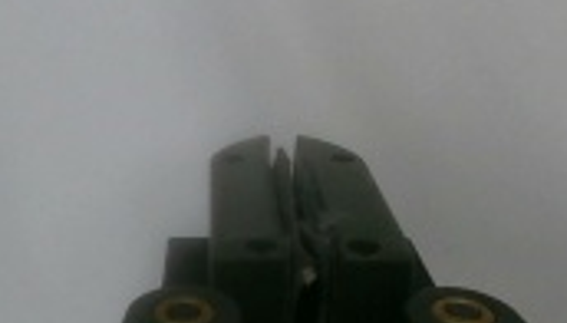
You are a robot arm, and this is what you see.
From this vantage point, how far off is the spot at pixel (x=107, y=301) in centimetres? Format: JSON Answer: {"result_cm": 10.9}
Compute the depth of the spot at pixel (x=449, y=41) in camera coordinates. Give it in centimetres. Format: JSON Answer: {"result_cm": 13.1}
Estimate the real-world distance between the spot at pixel (x=545, y=153) and the spot at pixel (x=232, y=169). Give it in centimetres. Format: JSON Answer: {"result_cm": 5.7}
distance the spot at pixel (x=107, y=301) and the spot at pixel (x=80, y=93)
Give it in centimetres. Format: JSON Answer: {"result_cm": 3.8}
